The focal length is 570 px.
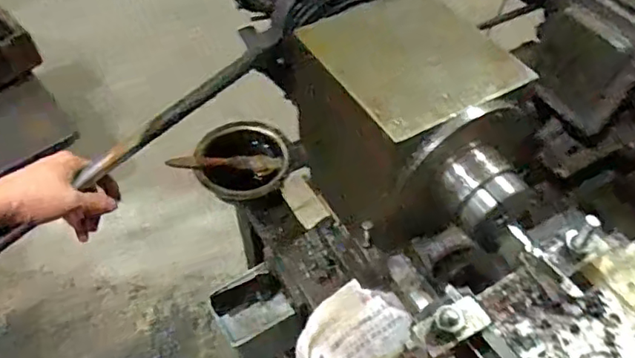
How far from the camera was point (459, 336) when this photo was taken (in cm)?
40.5

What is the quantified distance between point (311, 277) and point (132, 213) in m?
0.984

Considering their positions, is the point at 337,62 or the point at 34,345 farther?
the point at 34,345

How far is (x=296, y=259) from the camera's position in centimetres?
73.8

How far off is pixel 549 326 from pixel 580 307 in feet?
0.106

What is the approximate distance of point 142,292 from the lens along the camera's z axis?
1.508 m

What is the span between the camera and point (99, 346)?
4.703 feet

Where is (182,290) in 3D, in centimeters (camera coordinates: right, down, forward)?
(-35.6, 29.3, 149.5)

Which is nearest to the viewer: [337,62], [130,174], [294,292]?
[337,62]

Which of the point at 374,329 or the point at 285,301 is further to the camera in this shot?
the point at 285,301

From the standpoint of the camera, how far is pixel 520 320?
458 mm

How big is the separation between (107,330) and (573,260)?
4.242 ft

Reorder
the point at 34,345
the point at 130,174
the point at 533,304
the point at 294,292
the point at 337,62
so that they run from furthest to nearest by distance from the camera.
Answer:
the point at 130,174 → the point at 34,345 → the point at 294,292 → the point at 337,62 → the point at 533,304

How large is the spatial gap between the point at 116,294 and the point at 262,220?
87.2 centimetres

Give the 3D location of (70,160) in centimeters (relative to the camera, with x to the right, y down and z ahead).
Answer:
(-24.1, -1.8, 55.2)

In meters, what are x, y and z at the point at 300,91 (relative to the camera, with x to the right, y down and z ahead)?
(-0.021, -0.111, 0.719)

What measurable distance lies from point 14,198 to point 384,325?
1.319 feet

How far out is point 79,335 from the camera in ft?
4.747

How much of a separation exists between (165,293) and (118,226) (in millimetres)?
237

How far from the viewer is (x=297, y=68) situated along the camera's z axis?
680 mm

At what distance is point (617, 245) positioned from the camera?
552 mm

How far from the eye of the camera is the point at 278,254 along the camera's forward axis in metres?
0.750

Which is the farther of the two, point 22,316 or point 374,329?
point 22,316
